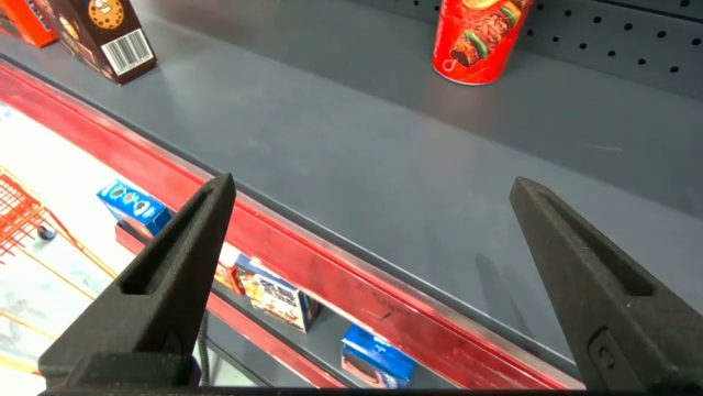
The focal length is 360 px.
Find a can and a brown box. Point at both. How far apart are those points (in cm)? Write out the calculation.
Can: pixel (479, 25), depth: about 26.8 cm
Brown box: pixel (96, 23), depth: about 26.0 cm
Offset in the image plane: about 28.4 cm
Depth offset = 26.8 - 26.0 = 0.8 cm
Distance = sqrt(offset in the image plane^2 + depth offset^2) = sqrt(28.4^2 + 0.8^2) = 28.4 cm
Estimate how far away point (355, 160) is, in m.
0.241
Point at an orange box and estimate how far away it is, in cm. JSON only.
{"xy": [23, 20], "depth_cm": 30.1}
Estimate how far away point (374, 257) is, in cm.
19.6
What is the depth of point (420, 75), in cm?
30.8
